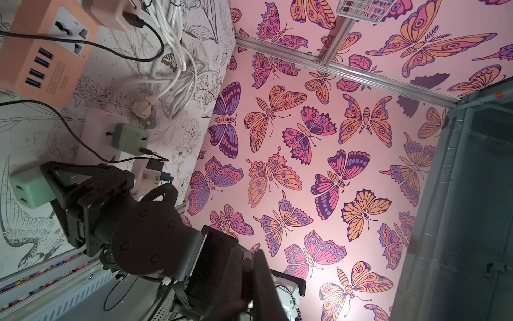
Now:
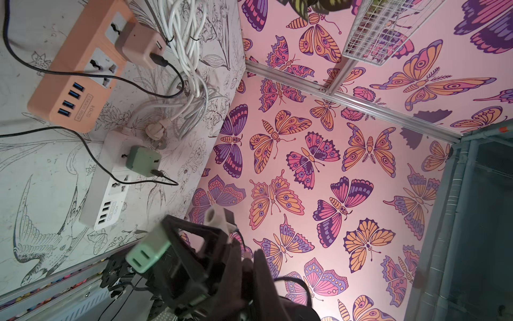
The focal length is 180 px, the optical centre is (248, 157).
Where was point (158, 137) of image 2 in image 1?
[146, 115]
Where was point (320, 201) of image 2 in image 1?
[317, 176]
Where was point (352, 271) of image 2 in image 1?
[350, 240]
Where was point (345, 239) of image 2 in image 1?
[343, 210]
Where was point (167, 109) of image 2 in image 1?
[153, 84]
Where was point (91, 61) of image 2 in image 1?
[57, 23]
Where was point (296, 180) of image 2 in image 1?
[293, 156]
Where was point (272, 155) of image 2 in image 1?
[268, 133]
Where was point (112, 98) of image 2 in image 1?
[89, 71]
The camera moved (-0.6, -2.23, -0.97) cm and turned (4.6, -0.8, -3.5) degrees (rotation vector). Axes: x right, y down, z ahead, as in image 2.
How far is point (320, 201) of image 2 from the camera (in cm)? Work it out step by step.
In image 1: (317, 176)
Lens distortion: small
Without the rotation = (317, 176) rotated by (-4.6, 0.8, 3.5) degrees = (319, 195)
Parallax in y = 195 - 201 = -6 px, too small to triangulate
Estimated depth ≈ 76.8 cm
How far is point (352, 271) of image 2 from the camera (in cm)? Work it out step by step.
In image 1: (350, 240)
Lens distortion: small, but non-square pixels can throw off triangulation
Estimated depth ≈ 72.3 cm
